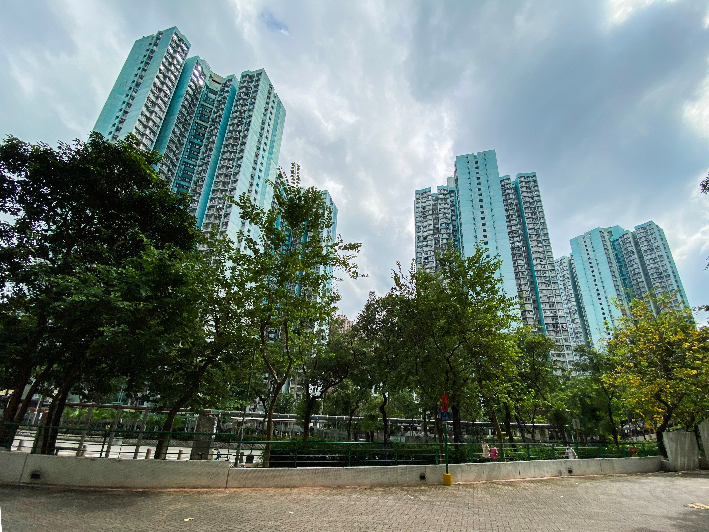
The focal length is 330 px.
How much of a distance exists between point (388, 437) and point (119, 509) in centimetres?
2260

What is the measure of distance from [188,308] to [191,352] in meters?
2.06

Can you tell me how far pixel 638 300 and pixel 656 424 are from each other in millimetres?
7656

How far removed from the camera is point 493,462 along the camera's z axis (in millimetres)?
13492

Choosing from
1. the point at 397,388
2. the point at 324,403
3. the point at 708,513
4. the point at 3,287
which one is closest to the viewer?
the point at 708,513

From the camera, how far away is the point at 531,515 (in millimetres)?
7949

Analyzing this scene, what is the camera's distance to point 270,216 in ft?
40.3

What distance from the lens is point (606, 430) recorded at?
30609 millimetres

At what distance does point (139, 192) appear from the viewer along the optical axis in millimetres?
13844

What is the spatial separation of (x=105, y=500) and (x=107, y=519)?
69.1 inches

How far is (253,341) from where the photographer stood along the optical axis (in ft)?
43.4

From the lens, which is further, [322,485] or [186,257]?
[186,257]

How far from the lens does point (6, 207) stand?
12.8 metres

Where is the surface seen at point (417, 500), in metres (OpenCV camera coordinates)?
(1.72, 6.44, 8.93)

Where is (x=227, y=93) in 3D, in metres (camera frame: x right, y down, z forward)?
(-30.69, -41.67, 78.69)

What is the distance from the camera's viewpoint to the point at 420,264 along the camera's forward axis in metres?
32.2

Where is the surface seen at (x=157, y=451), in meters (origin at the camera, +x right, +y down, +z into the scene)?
(-6.74, 6.36, 11.14)

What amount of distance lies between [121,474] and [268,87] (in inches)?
3447

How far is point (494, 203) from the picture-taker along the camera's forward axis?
76625mm

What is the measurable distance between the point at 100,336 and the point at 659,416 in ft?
93.7

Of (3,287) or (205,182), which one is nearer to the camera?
(3,287)

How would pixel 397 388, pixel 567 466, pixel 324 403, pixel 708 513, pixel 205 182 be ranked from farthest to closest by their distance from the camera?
1. pixel 205 182
2. pixel 324 403
3. pixel 397 388
4. pixel 567 466
5. pixel 708 513

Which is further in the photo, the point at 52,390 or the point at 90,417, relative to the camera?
the point at 90,417
